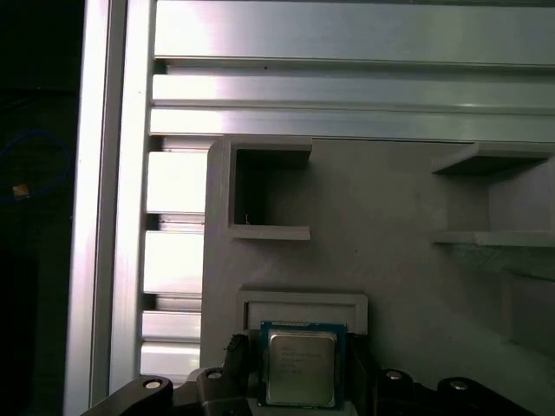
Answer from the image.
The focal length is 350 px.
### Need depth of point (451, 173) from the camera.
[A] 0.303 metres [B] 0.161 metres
[B]

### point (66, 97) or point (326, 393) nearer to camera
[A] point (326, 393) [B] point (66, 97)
[A]

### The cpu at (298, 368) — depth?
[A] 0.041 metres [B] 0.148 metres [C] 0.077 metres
[B]

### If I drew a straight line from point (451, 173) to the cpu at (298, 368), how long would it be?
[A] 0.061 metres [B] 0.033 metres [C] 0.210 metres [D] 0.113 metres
[D]

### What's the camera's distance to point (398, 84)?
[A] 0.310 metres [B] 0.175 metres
[B]

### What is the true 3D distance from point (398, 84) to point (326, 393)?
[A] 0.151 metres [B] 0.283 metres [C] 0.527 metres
[A]

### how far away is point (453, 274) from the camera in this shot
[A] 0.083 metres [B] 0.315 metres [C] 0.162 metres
[C]

